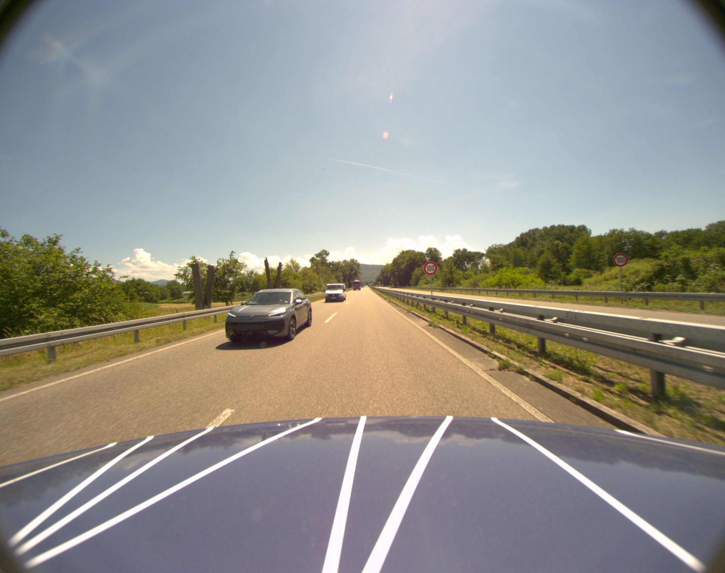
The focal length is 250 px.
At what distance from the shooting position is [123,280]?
13324 mm

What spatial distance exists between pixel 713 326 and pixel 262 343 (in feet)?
45.4

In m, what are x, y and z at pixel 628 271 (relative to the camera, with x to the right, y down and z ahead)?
(33.03, -2.24, 31.79)

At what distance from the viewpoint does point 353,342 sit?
25.4 feet

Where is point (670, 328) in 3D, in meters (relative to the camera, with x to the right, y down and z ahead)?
(9.36, 1.21, 7.78)

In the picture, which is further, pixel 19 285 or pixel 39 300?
pixel 39 300

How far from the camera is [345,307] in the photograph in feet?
66.2

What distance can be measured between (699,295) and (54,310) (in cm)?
2858

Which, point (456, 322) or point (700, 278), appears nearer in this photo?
point (456, 322)

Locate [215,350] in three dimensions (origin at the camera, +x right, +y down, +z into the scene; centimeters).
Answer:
(-414, 171, 711)

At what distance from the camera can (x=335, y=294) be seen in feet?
87.3

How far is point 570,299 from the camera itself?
1849cm

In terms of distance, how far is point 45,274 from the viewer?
991 cm

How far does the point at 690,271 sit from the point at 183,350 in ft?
78.4

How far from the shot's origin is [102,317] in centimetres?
1242

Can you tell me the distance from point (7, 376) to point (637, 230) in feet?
344

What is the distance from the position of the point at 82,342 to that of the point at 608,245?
3917 inches

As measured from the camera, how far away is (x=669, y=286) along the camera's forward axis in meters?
13.5

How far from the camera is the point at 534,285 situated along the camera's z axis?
26974 millimetres

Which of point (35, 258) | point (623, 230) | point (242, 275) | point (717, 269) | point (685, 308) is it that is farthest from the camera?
point (623, 230)

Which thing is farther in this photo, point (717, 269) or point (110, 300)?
point (717, 269)

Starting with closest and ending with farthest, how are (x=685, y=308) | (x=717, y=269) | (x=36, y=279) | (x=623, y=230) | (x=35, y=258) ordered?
(x=36, y=279) < (x=35, y=258) < (x=685, y=308) < (x=717, y=269) < (x=623, y=230)

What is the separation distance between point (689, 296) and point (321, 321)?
15776mm
